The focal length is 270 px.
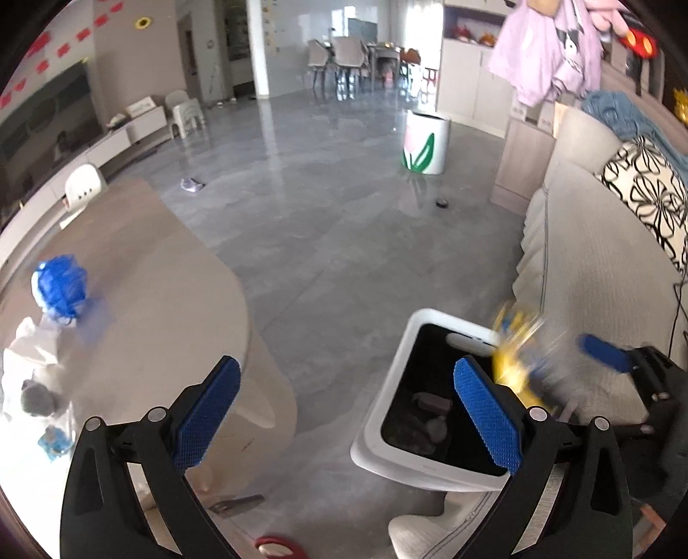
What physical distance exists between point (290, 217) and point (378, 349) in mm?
607

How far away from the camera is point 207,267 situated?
0.23 meters

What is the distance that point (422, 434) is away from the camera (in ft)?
1.43

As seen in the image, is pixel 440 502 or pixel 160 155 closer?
pixel 440 502

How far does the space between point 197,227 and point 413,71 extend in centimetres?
470.6

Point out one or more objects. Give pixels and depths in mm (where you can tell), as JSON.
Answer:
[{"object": "yellow wrapper", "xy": [514, 353]}, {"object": "glossy floor", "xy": [327, 241], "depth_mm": 858}]

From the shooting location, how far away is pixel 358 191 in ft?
3.52

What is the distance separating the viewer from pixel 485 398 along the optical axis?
80 millimetres

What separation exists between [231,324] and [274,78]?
3.95 m

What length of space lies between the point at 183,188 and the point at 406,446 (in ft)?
5.11

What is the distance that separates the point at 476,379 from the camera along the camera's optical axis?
88mm

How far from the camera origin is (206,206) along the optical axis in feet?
3.48

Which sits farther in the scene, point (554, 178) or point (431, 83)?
point (431, 83)

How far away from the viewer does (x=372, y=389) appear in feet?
1.80

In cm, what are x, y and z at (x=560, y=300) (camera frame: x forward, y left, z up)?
(32.6, -34.9, -2.1)

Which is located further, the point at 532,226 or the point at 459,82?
the point at 459,82

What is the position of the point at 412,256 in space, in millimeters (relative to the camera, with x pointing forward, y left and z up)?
(810, -208, 97)

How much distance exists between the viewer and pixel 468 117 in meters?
1.82
